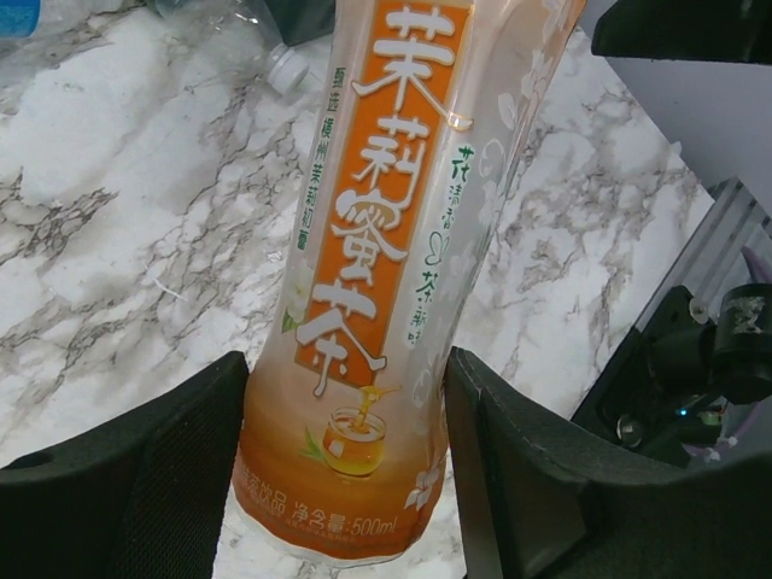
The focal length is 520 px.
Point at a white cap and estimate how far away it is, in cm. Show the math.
Position in the image: (288, 71)
Endpoints: (275, 90), (300, 54)
Span in pixels = sqrt((300 - 275)^2 + (90 - 54)^2) = 44 px
Physical span ≈ 3.3 cm
Distance = focal length * physical span / span in pixels = 520 * 3.3 / 44 = 39.0 cm
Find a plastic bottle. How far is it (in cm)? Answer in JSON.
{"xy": [228, 27], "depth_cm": 42.8}
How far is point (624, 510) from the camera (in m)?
0.047
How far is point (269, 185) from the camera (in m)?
0.407
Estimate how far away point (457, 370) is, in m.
0.126
